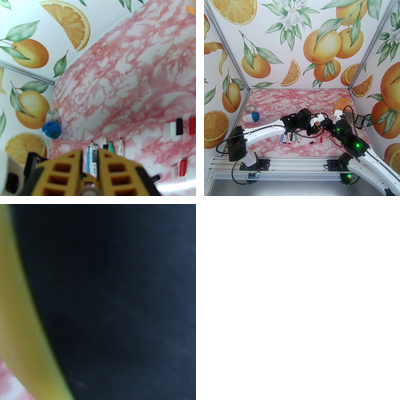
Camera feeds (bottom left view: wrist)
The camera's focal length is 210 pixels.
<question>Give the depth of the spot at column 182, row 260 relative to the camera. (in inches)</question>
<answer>0.8 in</answer>
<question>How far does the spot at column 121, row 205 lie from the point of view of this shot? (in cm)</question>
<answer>2.1 cm</answer>
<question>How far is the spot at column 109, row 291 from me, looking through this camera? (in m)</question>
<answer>0.023 m</answer>
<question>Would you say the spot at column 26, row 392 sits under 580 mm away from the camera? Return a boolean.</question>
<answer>true</answer>
